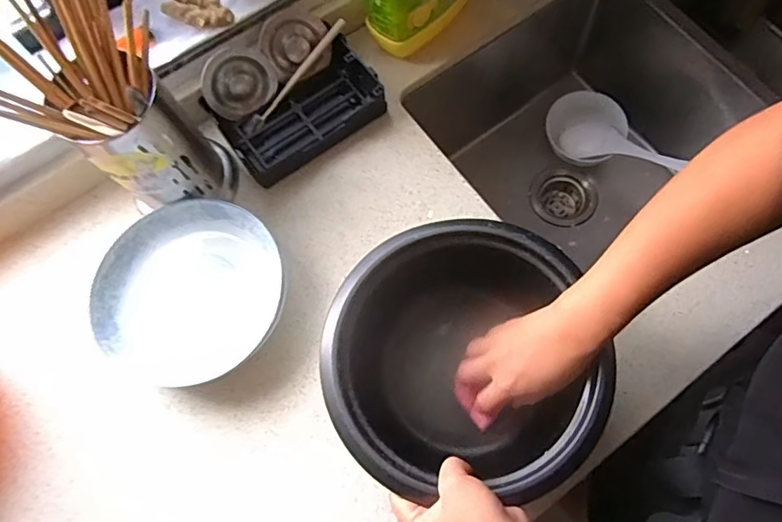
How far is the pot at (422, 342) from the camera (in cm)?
49.6
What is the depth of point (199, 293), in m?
0.513
